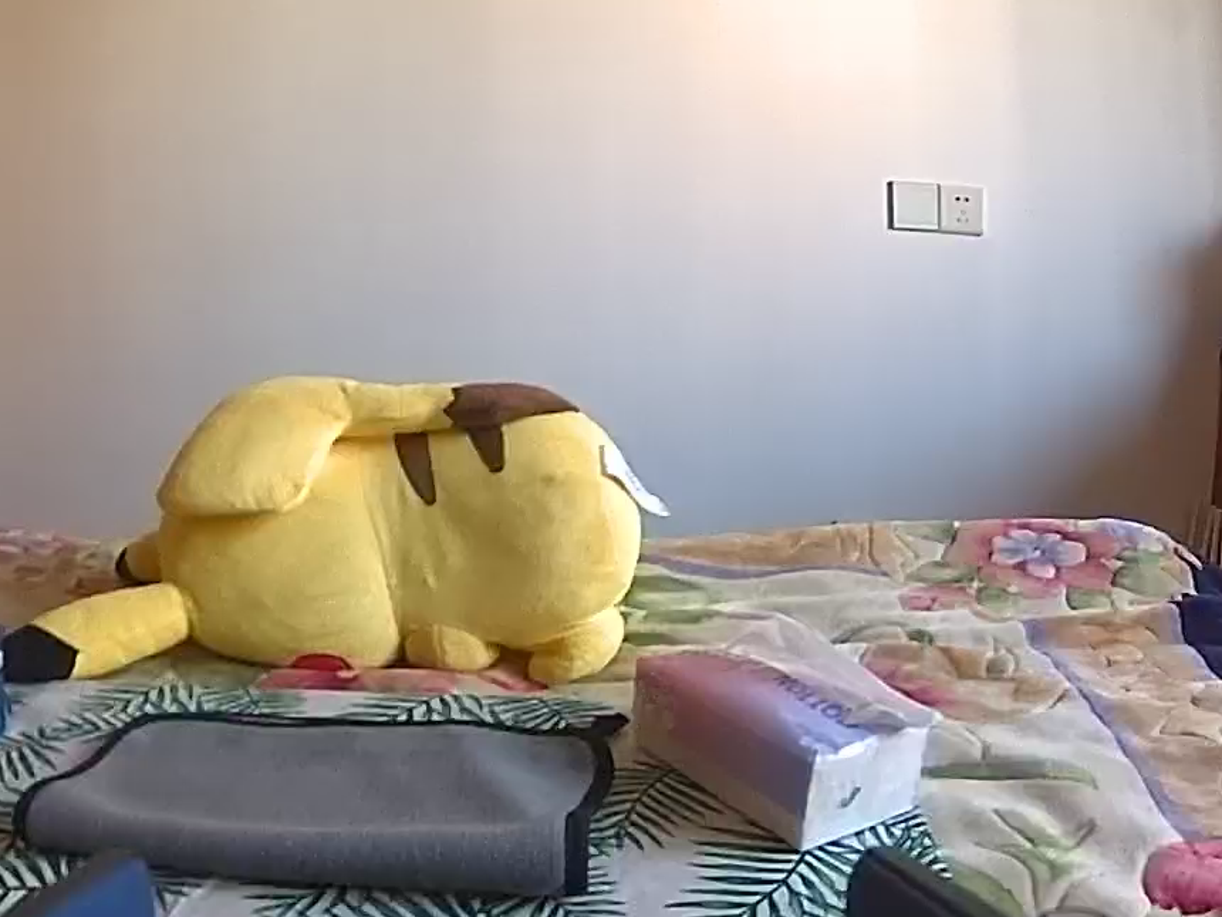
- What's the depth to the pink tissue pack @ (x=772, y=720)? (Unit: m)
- approximately 0.516 metres
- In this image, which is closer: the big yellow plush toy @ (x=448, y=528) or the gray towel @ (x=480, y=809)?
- the gray towel
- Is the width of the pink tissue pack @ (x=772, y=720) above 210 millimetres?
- no
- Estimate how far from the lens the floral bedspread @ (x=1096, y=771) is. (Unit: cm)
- approximately 59.4 centimetres
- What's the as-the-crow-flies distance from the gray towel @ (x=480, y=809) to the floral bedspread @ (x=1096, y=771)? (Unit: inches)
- approximately 15.6 inches
